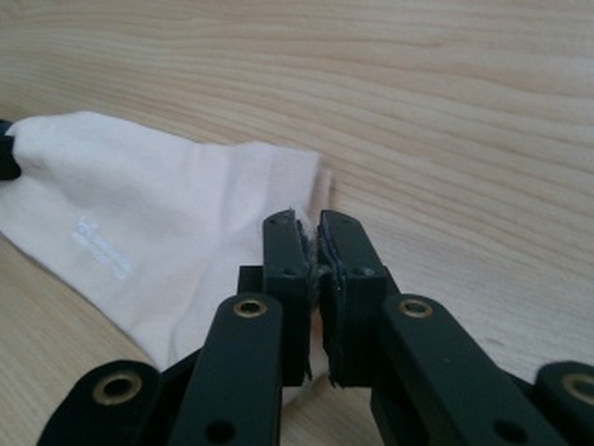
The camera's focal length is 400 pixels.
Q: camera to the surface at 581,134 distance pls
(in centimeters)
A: 13.6 centimeters
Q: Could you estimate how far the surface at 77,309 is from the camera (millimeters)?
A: 160 millimeters
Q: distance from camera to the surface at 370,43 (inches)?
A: 7.4 inches
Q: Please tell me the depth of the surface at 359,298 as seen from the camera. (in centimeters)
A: 7.5 centimeters
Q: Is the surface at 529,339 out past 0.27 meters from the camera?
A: no
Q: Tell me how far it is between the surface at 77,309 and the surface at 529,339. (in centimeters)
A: 16.0 centimeters
